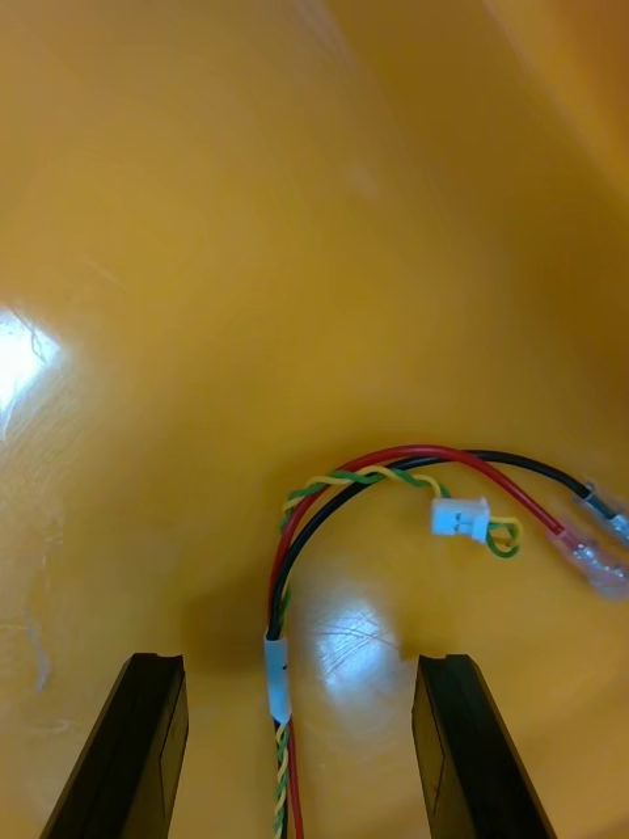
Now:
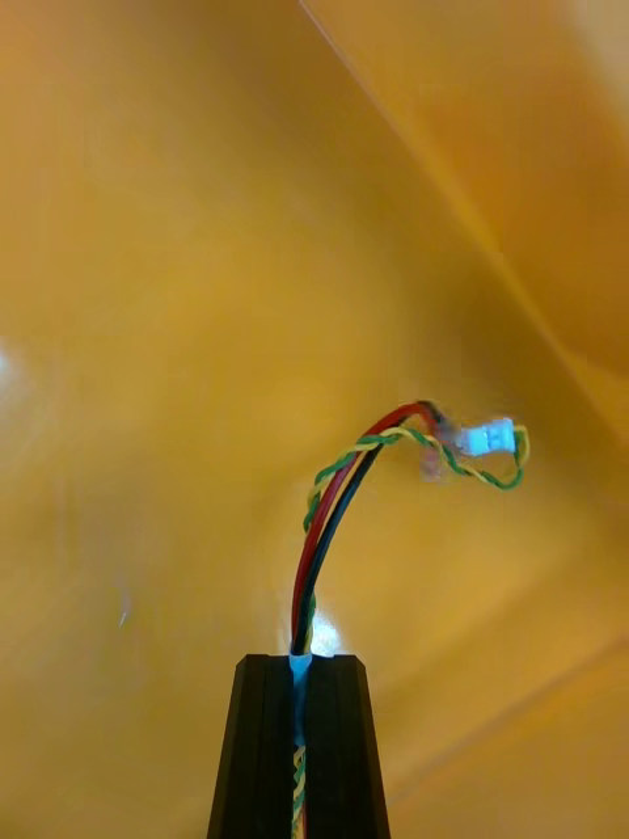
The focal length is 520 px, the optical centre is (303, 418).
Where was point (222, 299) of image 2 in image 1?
[117, 215]
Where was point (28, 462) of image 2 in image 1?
out of view
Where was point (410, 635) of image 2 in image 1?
hidden
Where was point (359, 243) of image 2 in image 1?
[339, 106]
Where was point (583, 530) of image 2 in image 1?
out of view
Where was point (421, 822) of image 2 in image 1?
out of view
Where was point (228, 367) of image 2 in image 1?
[138, 329]
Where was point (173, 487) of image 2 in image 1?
[77, 511]
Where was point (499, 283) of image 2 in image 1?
[590, 172]
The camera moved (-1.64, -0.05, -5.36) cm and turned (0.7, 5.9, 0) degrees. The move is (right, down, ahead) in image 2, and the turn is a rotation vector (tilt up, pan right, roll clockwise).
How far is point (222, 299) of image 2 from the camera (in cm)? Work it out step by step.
In image 1: (117, 215)
Lens distortion: small
With the camera's turn undone = (117, 215) rotated by (-0.7, -5.9, 0) degrees = (55, 214)
Shift in x = 55 - 222 = -167 px
Pixels from centre = 55 - 303 = -248 px
Depth = (focal length × move right - pixels from centre × move ahead) / shift = (520 × (-1.64) - (-248) × (-5.36)) / (-167) = (-852.8 - 1329.28) / (-167) = -2182.08 / (-167) = 13.1 cm
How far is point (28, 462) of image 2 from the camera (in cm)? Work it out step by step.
In image 1: out of view, so can't triangulate
Depth by eye ≈ 14.1 cm
